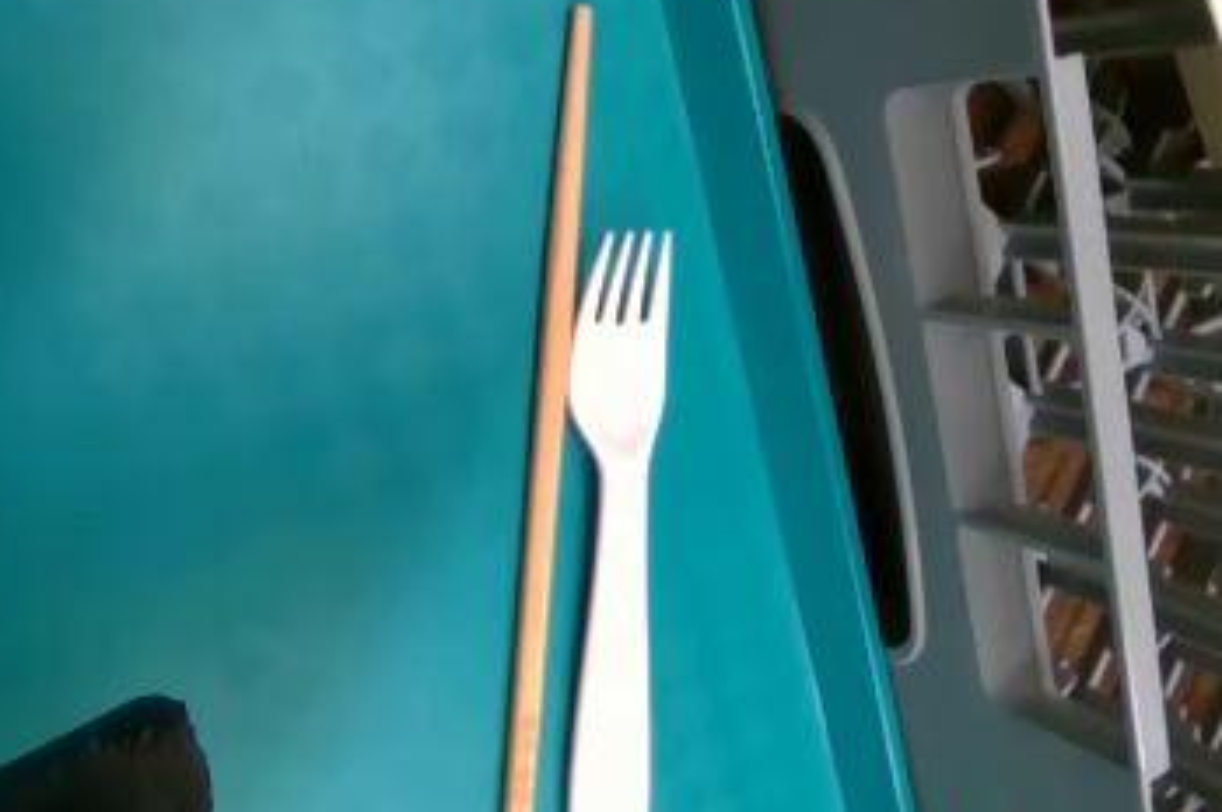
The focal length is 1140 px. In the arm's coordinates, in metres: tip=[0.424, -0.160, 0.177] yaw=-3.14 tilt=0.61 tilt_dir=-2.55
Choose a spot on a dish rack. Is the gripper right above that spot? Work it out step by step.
Dish rack: at (1178, 421)
Where the gripper would land: (330, 413)
Offset right in the image ≈ 0.194 m
Offset up in the image ≈ -0.007 m
Image right, in the arm's axes = (cos(yaw), sin(yaw)) = (cos(-3.14), sin(-3.14)) = (-1.000, -0.002)
Image up, in the arm's axes = (-sin(yaw), cos(yaw)) = (0.002, -1.000)
Move = offset right × image right + offset up × image up = 0.194 × (-1.000, -0.002) + (-0.007) × (0.002, -1.000) = (-0.194, 0.007) m
Goal = tip + move = (0.424, -0.160) + (-0.194, 0.007) = (0.230, -0.153) m
Distance to move = √((-0.194)² + 0.007²) = 0.194 m
Lined up (within 0.02 m)? 0.194 ≥ 0.02, so no
